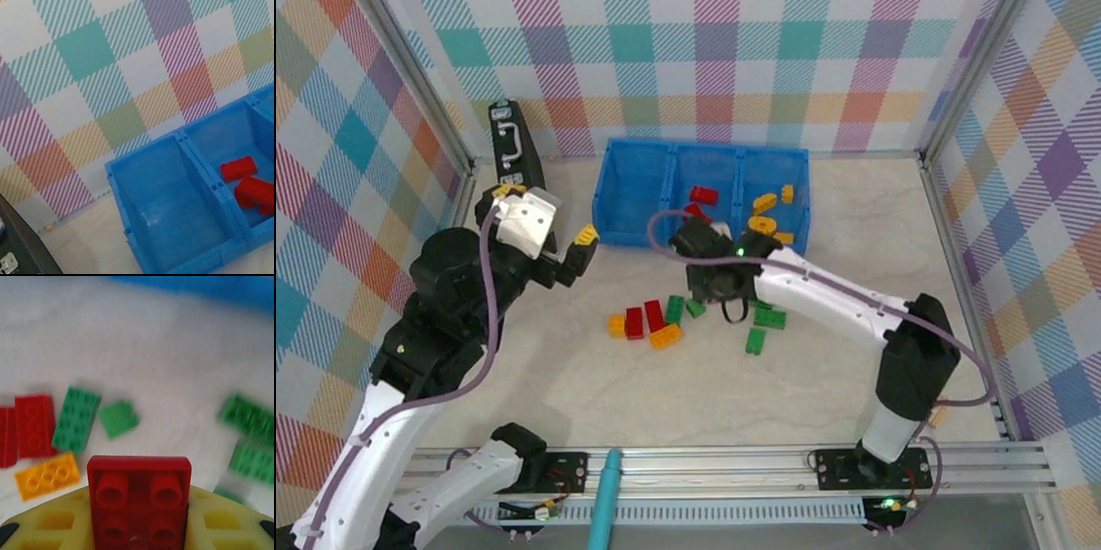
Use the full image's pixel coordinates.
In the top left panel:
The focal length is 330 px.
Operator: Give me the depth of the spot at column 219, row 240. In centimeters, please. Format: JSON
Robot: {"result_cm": 54.5}
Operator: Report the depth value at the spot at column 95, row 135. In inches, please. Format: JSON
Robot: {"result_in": 26.7}
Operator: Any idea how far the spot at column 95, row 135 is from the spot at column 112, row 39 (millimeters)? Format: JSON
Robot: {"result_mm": 197}
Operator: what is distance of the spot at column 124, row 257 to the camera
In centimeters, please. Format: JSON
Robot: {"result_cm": 59.0}
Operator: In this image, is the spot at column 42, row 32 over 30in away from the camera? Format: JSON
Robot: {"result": false}
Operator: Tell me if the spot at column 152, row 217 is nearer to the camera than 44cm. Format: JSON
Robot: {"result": false}
